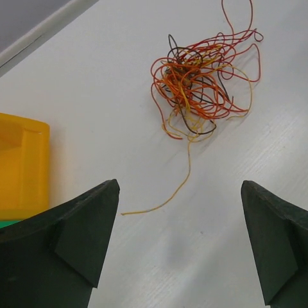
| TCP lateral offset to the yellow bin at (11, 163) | 22.9 centimeters to the left. |
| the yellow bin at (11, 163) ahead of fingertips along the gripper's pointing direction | 12.0 centimeters. |
